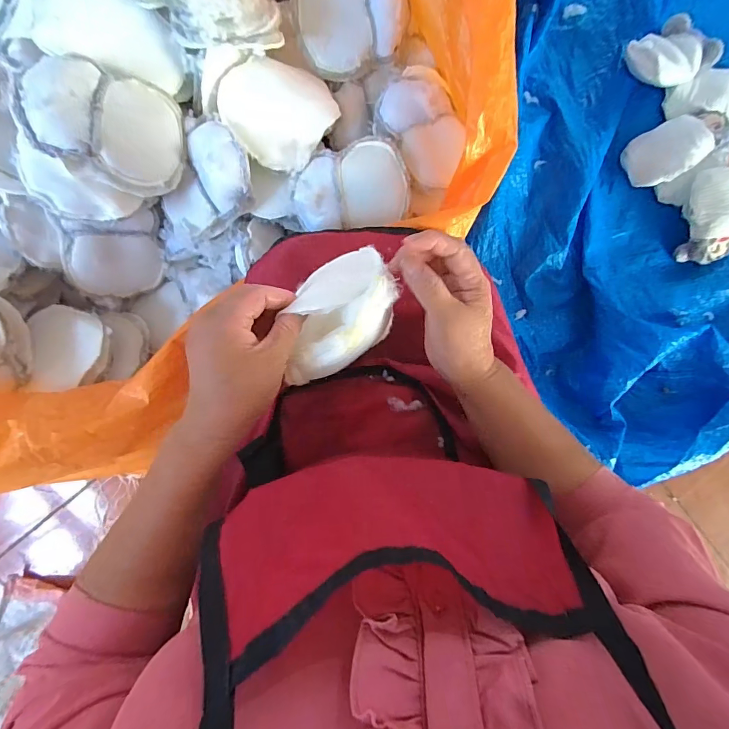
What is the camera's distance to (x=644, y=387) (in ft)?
2.78

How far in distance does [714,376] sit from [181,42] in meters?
1.08

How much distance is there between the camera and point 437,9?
58.4cm

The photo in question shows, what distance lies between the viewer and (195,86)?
0.56m

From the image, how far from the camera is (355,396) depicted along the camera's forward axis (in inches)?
17.62

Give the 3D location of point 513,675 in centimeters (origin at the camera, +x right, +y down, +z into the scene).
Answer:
(6.3, 13.2, 17.2)

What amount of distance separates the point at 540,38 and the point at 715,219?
1.588 feet

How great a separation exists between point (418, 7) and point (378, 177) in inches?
10.48

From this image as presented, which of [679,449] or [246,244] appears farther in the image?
[679,449]

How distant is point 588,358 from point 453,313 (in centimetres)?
59.3

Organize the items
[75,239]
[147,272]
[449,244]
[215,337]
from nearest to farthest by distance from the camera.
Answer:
1. [215,337]
2. [449,244]
3. [75,239]
4. [147,272]

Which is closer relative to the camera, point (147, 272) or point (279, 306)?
point (279, 306)

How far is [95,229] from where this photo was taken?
1.936 feet

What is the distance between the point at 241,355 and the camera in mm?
288

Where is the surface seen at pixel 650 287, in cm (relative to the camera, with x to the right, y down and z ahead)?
(58.2, -15.8, 81.8)

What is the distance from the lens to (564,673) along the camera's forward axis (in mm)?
180

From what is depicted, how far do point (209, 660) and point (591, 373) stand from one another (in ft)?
2.65

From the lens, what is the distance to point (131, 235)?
628mm

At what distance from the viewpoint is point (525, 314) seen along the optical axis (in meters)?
0.84

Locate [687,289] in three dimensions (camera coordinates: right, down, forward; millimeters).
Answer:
(666, -154, 828)

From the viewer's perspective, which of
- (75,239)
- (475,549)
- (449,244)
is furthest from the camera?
(75,239)

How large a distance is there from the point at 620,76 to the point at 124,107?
35.83 inches

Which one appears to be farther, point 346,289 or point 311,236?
point 311,236
